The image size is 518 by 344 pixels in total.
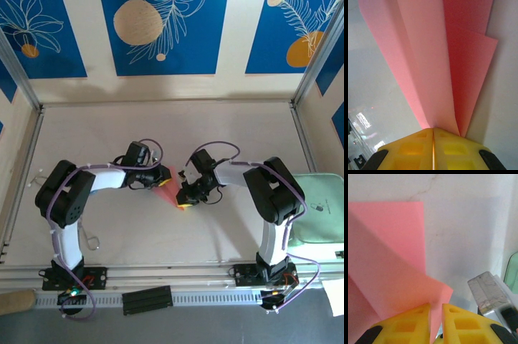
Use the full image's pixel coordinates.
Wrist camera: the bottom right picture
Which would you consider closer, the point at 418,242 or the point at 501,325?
the point at 501,325

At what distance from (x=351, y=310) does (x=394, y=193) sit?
0.242ft

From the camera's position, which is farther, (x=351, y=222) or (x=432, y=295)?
(x=432, y=295)

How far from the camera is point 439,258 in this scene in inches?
5.32

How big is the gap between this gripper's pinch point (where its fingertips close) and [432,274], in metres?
0.04

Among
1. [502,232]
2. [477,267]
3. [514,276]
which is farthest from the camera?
[514,276]

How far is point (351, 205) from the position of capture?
0.07m

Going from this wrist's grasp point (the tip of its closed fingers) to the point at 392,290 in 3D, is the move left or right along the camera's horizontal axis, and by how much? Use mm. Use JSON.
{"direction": "left", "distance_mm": 29}

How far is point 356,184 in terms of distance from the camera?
2.67 inches

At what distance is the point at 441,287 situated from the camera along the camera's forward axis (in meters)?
0.11

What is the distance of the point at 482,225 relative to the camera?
19.9 cm

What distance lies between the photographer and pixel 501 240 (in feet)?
0.97

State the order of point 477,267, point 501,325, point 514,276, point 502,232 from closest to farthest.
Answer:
1. point 501,325
2. point 477,267
3. point 502,232
4. point 514,276

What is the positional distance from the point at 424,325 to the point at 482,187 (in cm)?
17.6

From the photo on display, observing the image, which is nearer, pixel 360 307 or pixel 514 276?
pixel 360 307

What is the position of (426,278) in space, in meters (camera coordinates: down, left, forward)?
(0.015, 0.005, 0.111)

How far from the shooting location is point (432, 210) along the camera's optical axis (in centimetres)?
11.3

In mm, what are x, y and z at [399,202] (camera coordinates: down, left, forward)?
(-36, 21, 88)

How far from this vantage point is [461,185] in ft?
0.45

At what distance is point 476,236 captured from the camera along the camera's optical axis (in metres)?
0.19

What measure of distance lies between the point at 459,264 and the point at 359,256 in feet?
0.39

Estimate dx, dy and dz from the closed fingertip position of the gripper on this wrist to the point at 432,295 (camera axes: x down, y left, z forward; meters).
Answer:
(-0.008, 0.002, 0.008)

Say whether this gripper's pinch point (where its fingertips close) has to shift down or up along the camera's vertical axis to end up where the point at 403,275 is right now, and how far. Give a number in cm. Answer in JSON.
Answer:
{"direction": "up", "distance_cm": 2.3}

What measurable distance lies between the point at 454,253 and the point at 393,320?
103mm

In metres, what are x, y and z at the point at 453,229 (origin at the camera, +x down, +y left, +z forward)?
(-0.030, -0.021, 0.144)

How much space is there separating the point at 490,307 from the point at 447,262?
64 millimetres

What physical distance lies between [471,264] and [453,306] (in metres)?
0.12
